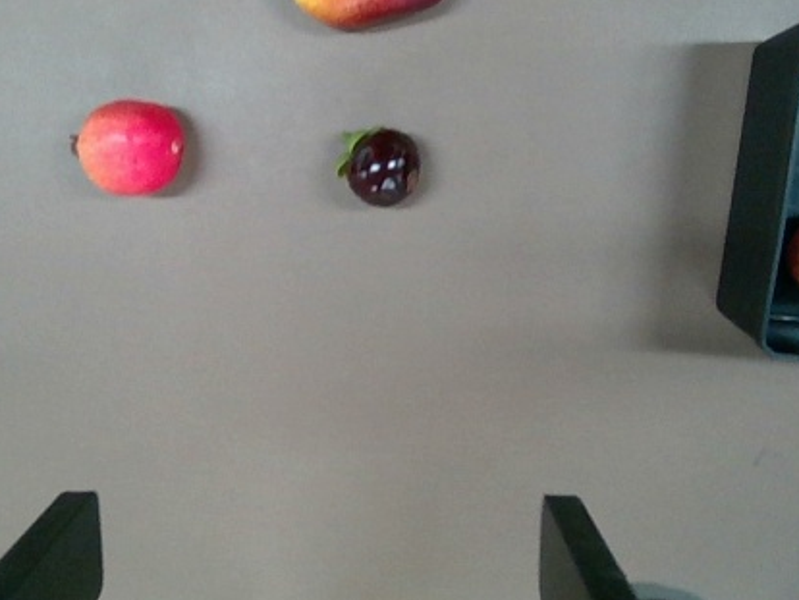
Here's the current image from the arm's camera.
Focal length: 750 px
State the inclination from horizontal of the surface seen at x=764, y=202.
85°

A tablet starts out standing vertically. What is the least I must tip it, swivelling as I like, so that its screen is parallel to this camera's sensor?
78°

